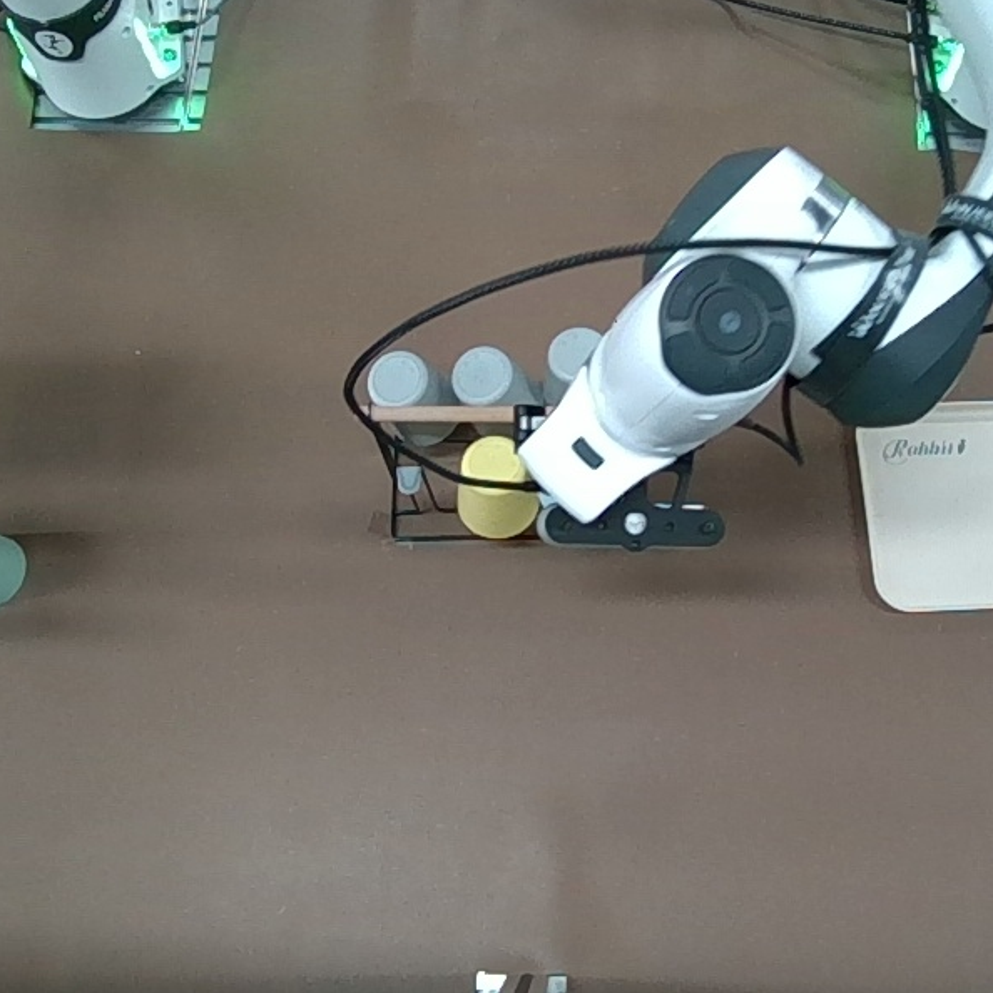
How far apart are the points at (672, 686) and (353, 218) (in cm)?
63.0
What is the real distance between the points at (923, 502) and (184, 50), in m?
0.995
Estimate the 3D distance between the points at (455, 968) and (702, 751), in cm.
29.9
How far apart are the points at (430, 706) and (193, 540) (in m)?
0.298
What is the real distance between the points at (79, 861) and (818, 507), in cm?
78.8
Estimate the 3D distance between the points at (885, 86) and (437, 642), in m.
0.837
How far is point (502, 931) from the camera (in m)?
0.984
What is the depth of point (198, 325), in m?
1.187
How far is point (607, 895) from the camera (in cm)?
99.6
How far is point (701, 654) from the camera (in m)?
1.070
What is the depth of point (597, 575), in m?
1.095
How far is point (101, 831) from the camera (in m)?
1.015
